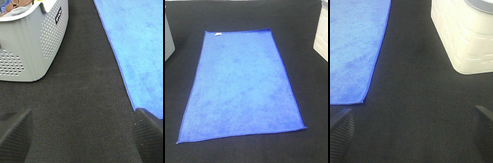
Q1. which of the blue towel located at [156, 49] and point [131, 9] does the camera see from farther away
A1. point [131, 9]

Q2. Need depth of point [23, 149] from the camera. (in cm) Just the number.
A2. 10.4

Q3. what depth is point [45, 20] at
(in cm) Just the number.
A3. 34.0

